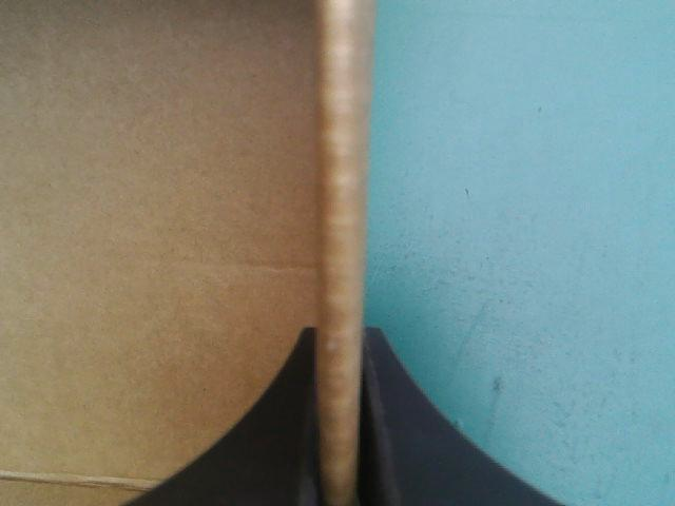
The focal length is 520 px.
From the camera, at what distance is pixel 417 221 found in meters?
0.408

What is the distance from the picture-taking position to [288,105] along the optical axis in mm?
158

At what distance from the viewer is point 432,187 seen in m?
0.414

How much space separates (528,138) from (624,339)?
162 millimetres

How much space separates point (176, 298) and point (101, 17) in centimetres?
9.1

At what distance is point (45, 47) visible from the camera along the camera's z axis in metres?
0.164

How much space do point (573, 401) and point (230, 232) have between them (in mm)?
290

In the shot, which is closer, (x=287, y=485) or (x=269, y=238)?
(x=287, y=485)

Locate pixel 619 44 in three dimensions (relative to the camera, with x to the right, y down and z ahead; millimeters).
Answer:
(226, -147, 419)

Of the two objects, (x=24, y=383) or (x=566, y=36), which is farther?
(x=566, y=36)

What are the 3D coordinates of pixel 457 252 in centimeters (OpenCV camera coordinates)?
(9.2, 1.8, 39.6)

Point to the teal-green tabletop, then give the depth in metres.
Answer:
(527, 211), 0.394 metres

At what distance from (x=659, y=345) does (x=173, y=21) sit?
1.174ft

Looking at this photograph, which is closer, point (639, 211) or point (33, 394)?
point (33, 394)

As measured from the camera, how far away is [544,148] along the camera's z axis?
1.332 feet

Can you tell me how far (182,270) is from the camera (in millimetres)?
173

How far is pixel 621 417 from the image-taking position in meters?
0.344

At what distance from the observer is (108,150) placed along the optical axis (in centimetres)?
16.8
